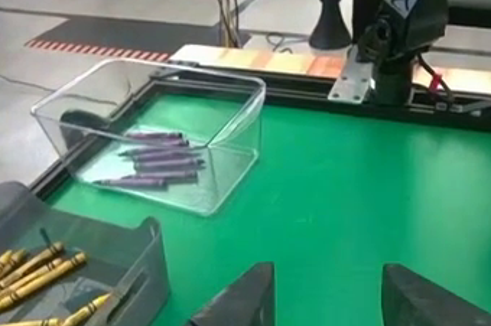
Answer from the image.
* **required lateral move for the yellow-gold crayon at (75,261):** Left
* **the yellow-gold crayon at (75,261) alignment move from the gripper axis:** Left 22.3cm, down 16.1cm
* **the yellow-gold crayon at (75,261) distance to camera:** 46.7cm
